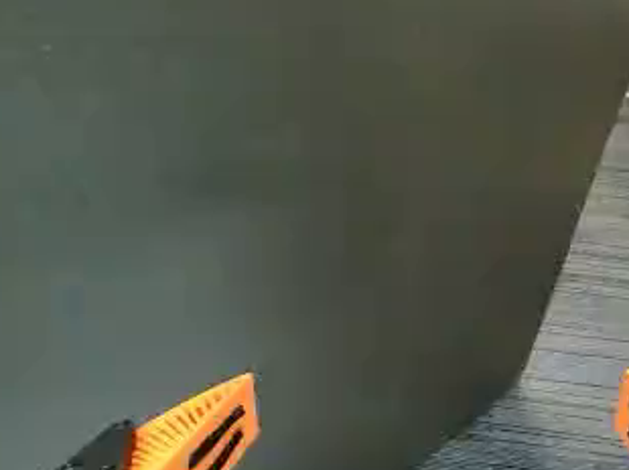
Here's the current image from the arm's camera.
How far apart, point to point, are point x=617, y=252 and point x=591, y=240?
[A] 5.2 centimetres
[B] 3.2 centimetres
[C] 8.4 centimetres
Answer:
C
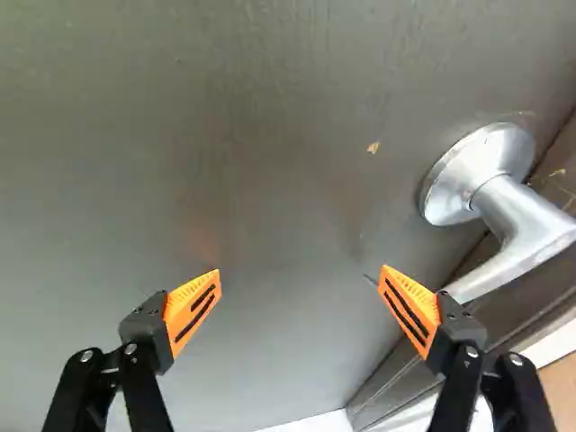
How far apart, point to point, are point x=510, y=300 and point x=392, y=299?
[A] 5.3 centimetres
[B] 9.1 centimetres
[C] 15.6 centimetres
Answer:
C
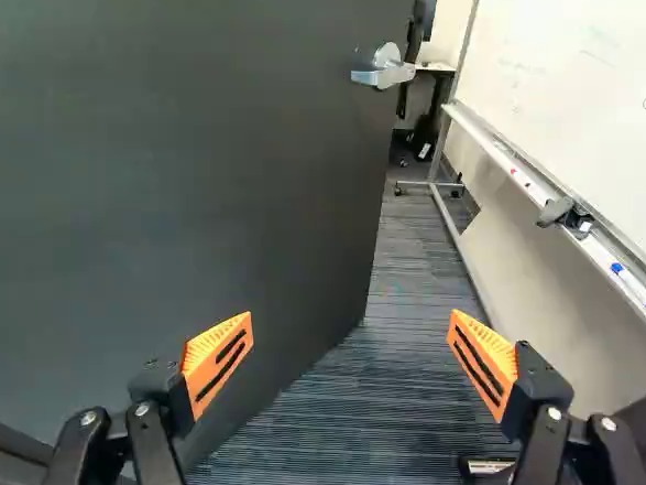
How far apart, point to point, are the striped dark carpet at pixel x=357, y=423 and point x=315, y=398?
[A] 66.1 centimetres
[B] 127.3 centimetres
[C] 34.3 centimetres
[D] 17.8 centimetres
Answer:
D
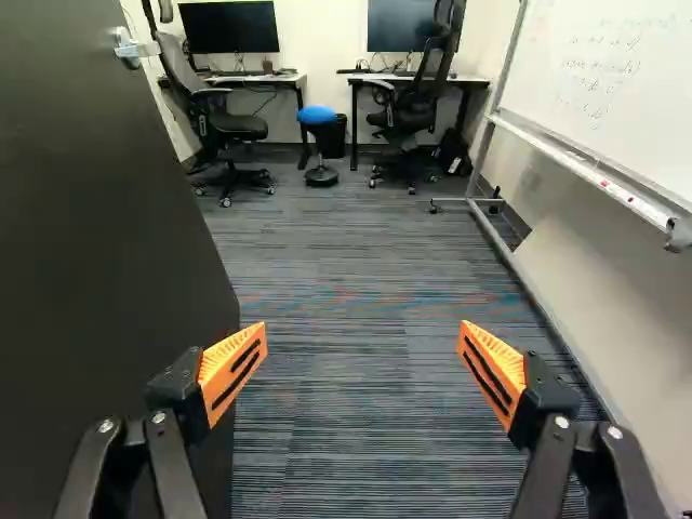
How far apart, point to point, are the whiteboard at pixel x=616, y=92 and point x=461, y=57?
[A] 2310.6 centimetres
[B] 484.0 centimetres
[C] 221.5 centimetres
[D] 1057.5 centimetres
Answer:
C
